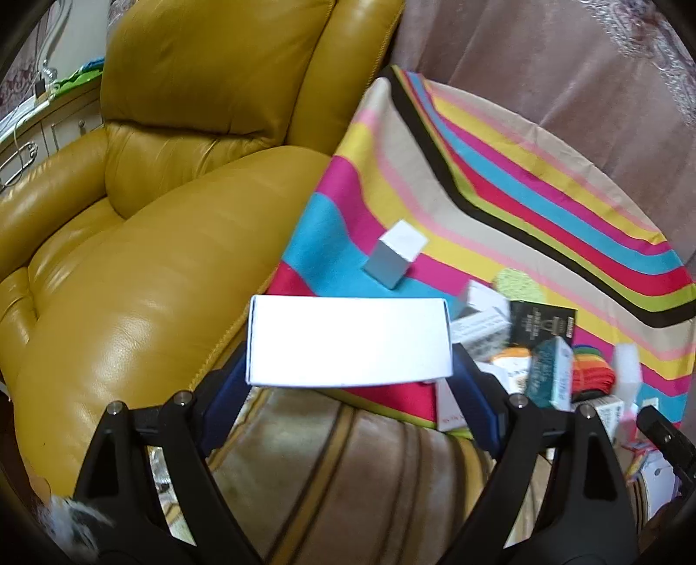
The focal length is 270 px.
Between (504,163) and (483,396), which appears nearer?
(483,396)

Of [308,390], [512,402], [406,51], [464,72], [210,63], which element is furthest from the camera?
[464,72]

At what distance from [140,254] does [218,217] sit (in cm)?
8.0

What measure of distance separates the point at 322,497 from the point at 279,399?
81mm

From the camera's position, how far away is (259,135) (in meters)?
0.345

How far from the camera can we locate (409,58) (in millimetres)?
356

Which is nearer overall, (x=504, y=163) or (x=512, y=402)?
(x=512, y=402)

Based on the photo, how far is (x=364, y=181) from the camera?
0.817 ft

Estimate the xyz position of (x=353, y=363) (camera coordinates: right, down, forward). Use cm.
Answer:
(0.1, 3.3, 9.4)

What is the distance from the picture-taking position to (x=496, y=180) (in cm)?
44.9

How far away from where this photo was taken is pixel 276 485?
0.331 feet

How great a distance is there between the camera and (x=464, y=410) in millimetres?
85

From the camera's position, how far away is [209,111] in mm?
317

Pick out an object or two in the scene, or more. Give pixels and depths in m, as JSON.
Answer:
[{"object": "striped cloth", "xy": [543, 183], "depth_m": 0.462}, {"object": "plain white box", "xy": [348, 341], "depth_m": 0.097}, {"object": "striped rug", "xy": [348, 478], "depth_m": 0.109}, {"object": "small white box", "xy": [398, 257], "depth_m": 0.216}, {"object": "yellow leather armchair", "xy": [152, 217], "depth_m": 0.200}]

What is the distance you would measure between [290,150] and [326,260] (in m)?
0.214

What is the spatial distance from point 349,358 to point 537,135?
631 millimetres

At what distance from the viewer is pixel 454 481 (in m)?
0.105

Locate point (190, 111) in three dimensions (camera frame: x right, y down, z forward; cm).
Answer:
(-26.7, -26.7, 32.4)
